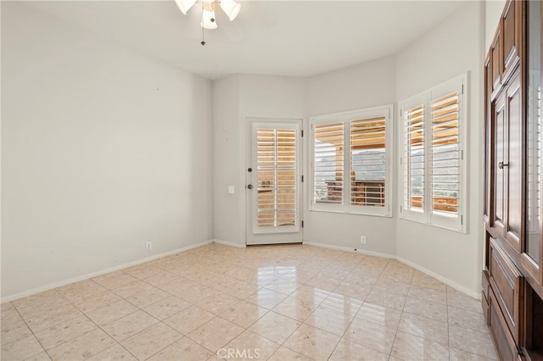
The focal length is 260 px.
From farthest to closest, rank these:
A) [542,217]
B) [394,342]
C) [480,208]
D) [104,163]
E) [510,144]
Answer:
[104,163]
[480,208]
[394,342]
[510,144]
[542,217]

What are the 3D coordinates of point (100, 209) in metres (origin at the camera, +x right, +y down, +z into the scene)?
(-2.09, 0.36, 3.13)

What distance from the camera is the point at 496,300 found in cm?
167

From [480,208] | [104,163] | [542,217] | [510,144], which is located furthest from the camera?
[104,163]

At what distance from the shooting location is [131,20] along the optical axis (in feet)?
9.25

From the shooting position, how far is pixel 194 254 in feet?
13.0

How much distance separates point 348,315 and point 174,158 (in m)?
3.24

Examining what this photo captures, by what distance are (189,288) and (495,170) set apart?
2912 mm

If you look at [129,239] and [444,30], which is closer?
[444,30]

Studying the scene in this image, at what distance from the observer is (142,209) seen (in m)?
3.59

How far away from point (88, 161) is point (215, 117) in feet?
7.05

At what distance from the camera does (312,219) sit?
4.35 meters

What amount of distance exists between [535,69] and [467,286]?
2369 millimetres

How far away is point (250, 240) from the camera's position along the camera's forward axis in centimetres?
435

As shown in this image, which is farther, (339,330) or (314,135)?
(314,135)

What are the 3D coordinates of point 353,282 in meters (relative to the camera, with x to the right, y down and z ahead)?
(0.93, 1.16, 2.89)

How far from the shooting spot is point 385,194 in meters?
3.68

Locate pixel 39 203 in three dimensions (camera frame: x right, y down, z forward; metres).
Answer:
(-2.40, 0.24, 2.64)

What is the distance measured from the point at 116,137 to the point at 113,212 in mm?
958

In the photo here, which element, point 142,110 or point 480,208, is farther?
point 142,110

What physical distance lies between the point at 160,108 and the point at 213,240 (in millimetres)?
2397

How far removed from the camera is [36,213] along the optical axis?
2.62m

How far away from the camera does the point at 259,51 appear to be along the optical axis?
3510 millimetres
